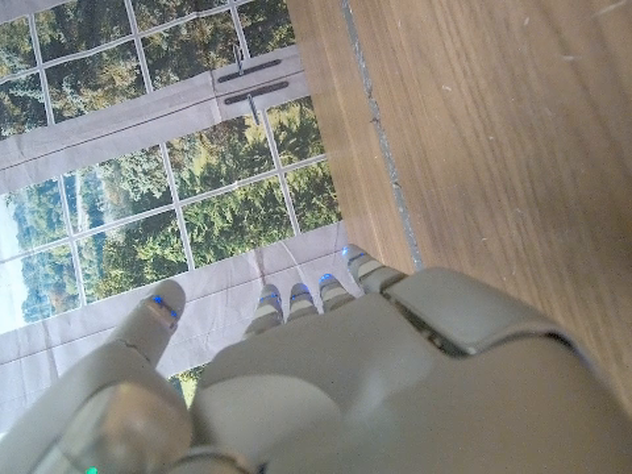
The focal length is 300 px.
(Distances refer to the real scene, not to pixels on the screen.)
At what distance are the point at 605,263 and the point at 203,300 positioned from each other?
0.48 m

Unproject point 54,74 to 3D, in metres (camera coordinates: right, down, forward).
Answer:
(-0.502, -0.286, 0.525)

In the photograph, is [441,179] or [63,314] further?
[63,314]

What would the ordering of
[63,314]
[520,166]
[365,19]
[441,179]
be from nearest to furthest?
[520,166], [441,179], [365,19], [63,314]

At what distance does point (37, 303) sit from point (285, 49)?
606 millimetres

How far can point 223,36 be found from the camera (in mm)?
557

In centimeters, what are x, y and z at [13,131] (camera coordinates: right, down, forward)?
(-56.4, -18.2, 50.1)

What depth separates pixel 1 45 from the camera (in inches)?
20.72

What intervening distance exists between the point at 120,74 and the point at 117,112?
7.1 centimetres

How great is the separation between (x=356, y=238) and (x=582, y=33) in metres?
0.37

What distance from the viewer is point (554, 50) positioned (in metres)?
0.12

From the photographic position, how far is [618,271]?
0.11m

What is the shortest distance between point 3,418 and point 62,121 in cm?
47.6

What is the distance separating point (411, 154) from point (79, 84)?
632 mm

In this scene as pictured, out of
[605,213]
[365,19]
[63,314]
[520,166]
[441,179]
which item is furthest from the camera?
[63,314]

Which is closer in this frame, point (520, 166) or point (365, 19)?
point (520, 166)

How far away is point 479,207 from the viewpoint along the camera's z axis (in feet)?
0.57

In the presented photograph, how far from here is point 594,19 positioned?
102 millimetres

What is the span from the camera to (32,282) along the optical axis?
46.2 centimetres

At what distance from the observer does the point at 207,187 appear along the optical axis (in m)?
0.52

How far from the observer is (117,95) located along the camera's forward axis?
52.8 centimetres

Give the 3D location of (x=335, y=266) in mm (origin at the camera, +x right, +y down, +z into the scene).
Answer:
(30, 47, 515)
